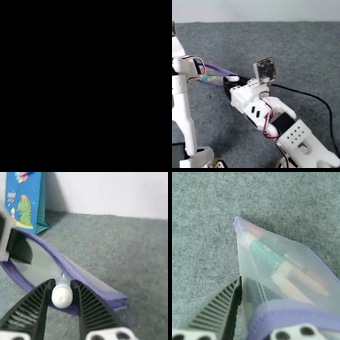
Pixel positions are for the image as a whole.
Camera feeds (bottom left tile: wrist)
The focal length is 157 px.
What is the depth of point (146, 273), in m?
0.319
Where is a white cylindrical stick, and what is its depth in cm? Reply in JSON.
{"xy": [62, 296], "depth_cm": 10.7}
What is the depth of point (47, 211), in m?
0.672
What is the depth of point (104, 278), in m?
0.338
